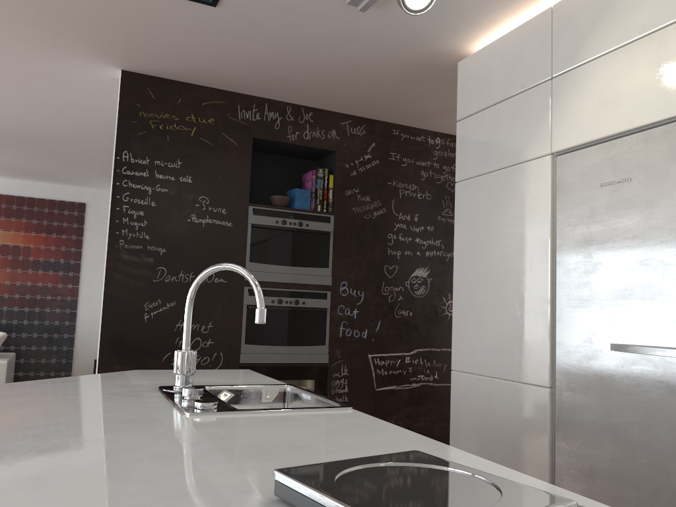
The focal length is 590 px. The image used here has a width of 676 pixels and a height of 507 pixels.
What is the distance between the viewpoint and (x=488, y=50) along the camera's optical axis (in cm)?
273

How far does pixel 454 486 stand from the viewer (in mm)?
776

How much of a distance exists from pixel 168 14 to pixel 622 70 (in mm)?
1958

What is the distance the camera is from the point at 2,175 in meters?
6.45

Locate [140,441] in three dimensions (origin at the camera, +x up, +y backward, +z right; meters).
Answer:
(-0.37, -1.16, -0.39)

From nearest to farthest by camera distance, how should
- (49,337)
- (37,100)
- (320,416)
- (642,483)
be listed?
1. (320,416)
2. (642,483)
3. (37,100)
4. (49,337)

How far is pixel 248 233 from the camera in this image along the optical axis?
363cm

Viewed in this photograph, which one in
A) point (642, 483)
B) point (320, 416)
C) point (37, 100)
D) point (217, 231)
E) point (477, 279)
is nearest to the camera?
point (320, 416)

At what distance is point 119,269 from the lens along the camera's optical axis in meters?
3.30

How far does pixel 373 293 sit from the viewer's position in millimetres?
3972

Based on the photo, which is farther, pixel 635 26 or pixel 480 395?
pixel 480 395

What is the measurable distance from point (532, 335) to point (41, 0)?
259cm

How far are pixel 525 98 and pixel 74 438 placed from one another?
6.97ft

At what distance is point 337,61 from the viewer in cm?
316

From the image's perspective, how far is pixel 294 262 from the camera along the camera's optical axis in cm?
374

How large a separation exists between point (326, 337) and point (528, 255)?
173cm

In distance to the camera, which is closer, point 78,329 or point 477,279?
point 477,279

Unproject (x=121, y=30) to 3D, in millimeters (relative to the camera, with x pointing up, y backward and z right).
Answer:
(1103, -2899, -1070)

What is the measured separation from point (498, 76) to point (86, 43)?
6.92 ft

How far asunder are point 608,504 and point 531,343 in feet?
2.05

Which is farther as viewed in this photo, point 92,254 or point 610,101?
point 92,254

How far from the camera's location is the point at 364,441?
1.21 meters

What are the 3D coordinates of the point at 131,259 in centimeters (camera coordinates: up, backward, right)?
(-3, -333, -117)
